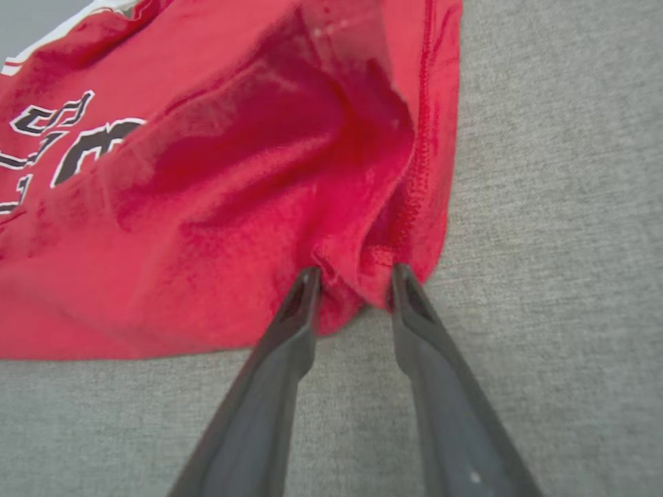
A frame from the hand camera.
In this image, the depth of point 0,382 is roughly 6.2 in.
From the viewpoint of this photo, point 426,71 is 4.9 in away.
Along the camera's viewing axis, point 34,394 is 5.8 in out.
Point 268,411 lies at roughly 2.4 in from the camera.
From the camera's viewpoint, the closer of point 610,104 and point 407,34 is point 610,104.
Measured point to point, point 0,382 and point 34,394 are 1.1 in apart.
